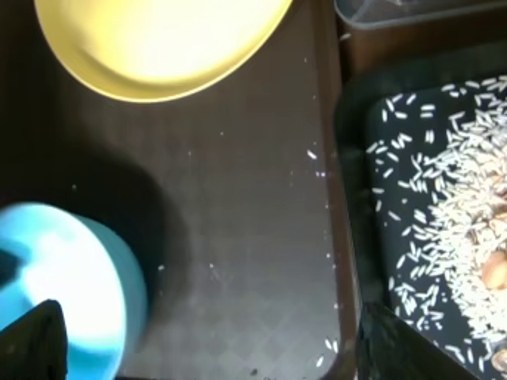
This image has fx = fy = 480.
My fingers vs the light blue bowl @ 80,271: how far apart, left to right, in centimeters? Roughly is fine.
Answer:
8 left
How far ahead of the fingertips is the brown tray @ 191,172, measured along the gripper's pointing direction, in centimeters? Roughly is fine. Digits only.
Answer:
19
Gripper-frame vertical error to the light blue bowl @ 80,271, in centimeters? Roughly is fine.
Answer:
12 down
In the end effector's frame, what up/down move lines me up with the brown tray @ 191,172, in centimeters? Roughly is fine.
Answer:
5 down
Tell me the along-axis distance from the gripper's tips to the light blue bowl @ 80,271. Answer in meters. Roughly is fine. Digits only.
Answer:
0.18
